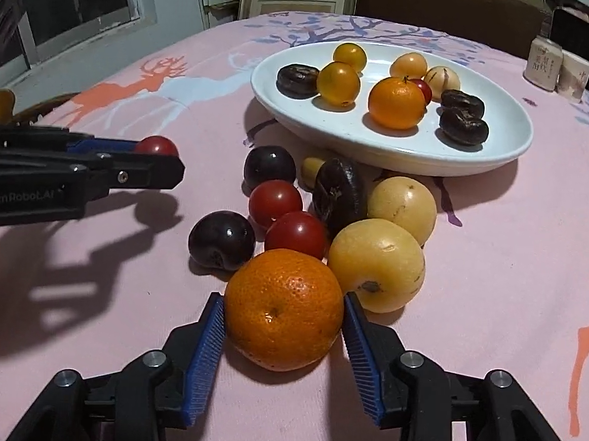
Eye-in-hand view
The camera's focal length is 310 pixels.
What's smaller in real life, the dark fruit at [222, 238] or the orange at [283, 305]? dark fruit
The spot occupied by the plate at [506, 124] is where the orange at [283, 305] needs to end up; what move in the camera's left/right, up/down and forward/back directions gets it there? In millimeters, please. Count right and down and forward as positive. [202, -117, 119]
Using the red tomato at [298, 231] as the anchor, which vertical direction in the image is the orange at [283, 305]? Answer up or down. down
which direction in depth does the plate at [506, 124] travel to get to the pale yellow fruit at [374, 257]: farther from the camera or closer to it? closer
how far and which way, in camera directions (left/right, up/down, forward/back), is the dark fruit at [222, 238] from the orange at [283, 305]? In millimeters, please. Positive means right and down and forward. [-29, -20, 40]
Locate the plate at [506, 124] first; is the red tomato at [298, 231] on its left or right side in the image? left
